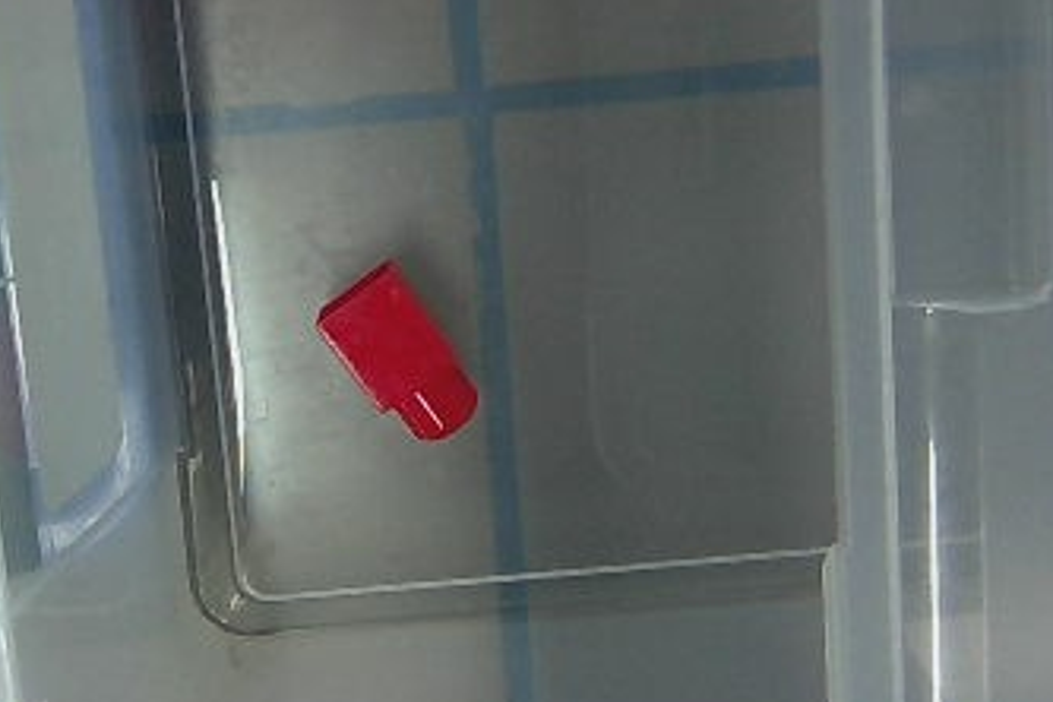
How long would the red block @ (377,324) be if I held it up to a ruler?
[A] 0.06 meters
[B] 0.23 meters
[C] 0.12 meters
A
What is the distance between the camera and the red block @ (377,324)?
[A] 0.97 meters
[B] 0.68 meters
[C] 0.48 meters
[D] 0.33 meters
C
I'd like to know the width of the red block @ (377,324).
[A] 0.13 meters
[B] 0.02 meters
[C] 0.03 meters
[D] 0.06 meters
C
